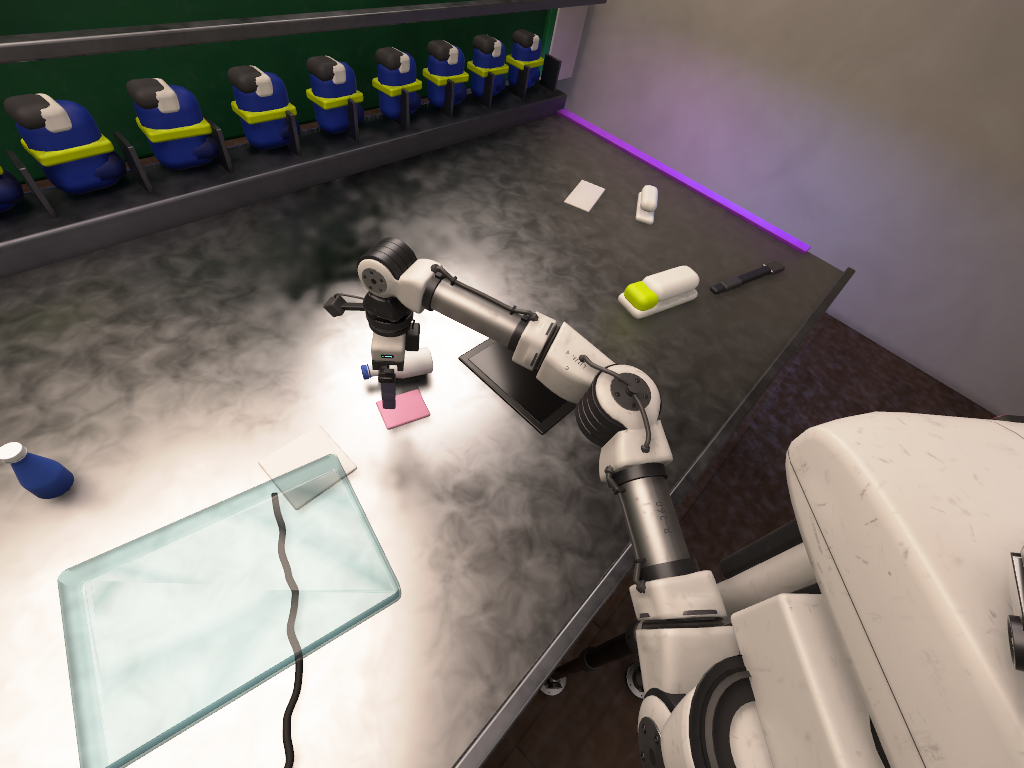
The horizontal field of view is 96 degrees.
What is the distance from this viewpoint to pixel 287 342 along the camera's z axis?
3.223 ft

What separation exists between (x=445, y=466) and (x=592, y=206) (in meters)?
1.060

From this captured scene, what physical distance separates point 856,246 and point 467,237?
2363 millimetres

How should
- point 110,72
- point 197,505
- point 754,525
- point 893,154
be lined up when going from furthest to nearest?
point 893,154 > point 754,525 > point 110,72 > point 197,505

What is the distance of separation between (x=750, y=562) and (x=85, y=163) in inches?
57.05

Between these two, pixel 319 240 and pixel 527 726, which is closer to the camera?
pixel 319 240

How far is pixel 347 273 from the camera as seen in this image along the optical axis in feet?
3.746

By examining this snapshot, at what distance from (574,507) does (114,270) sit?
111.0 cm

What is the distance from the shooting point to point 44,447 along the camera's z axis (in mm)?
766

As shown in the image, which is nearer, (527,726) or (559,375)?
(559,375)

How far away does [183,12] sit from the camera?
1175mm

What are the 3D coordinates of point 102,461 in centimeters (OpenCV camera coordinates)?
(-67.7, 12.8, 76.9)

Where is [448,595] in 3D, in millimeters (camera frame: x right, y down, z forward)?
(-100, 333, 733)

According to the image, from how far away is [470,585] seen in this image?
74.8 centimetres

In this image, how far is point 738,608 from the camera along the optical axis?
1.895 ft

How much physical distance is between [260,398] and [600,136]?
64.38 inches

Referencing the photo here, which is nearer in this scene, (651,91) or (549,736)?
(549,736)

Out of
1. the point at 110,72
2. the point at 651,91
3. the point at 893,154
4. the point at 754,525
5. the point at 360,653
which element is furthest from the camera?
the point at 651,91

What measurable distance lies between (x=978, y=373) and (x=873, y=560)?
309.8 centimetres

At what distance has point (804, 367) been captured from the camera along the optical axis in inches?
96.67

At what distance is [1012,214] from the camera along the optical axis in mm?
2073

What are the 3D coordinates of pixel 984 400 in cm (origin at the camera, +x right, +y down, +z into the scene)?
(252.4, 8.8, 248.5)

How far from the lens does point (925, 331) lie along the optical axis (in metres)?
2.510
